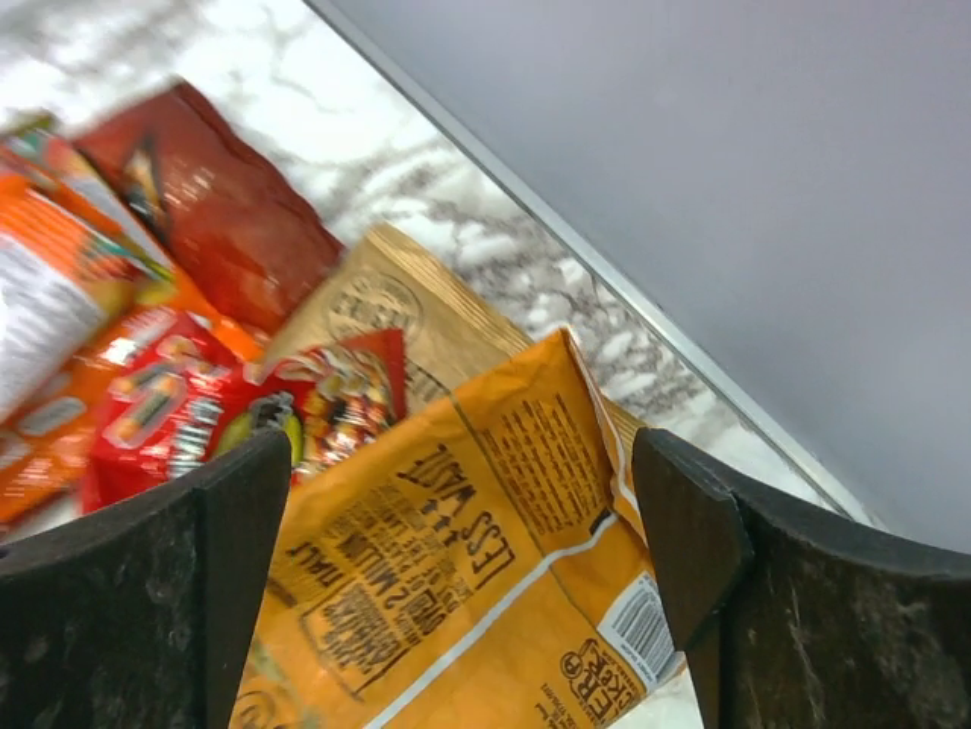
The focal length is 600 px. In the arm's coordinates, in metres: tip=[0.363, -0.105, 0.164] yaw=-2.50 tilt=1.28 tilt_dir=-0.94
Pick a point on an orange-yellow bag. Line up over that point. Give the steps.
Orange-yellow bag: at (455, 608)
Spot straight below the gripper: (458, 494)
Gap right in the image ~ 0.000 m
Gap up in the image ~ -0.037 m
Image right, in the arm's axes = (cos(yaw), sin(yaw)) = (cos(-2.50), sin(-2.50)) = (-0.801, -0.598)
Image up, in the arm's axes = (-sin(yaw), cos(yaw)) = (0.598, -0.801)
Move = gap right * image right + gap up * image up = 0.000 * (-0.801, -0.598) + (-0.037) * (0.598, -0.801) = (-0.022, 0.030) m
New position = tip + move = (0.363, -0.105) + (-0.022, 0.030) = (0.341, -0.075) m
Distance to move = sqrt((-0.022)**2 + 0.030**2) = 0.037 m
Lined up before moving (within 0.02 m)? 0.037 >= 0.02, so no
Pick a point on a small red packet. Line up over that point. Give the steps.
Small red packet: at (175, 410)
Spot straight below the gripper: (458, 494)
Gap right in the image ~ -0.090 m
Gap up in the image ~ 0.020 m
Image right, in the arm's axes = (cos(yaw), sin(yaw)) = (cos(-2.50), sin(-2.50)) = (-0.801, -0.598)
Image up, in the arm's axes = (-sin(yaw), cos(yaw)) = (0.598, -0.801)
Move = gap right * image right + gap up * image up = -0.090 * (-0.801, -0.598) + 0.020 * (0.598, -0.801) = (0.084, 0.038) m
New position = tip + move = (0.363, -0.105) + (0.084, 0.038) = (0.447, -0.067) m
Distance to move = sqrt(0.084**2 + 0.038**2) = 0.092 m
Lined up before moving (within 0.02 m)? 0.092 >= 0.02, so no
